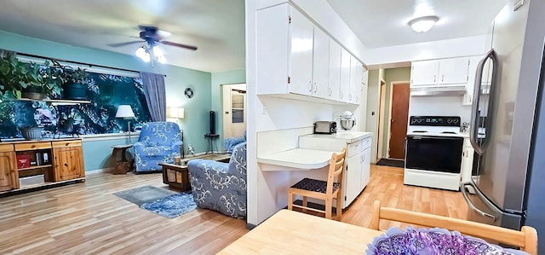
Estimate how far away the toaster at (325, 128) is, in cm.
327.0
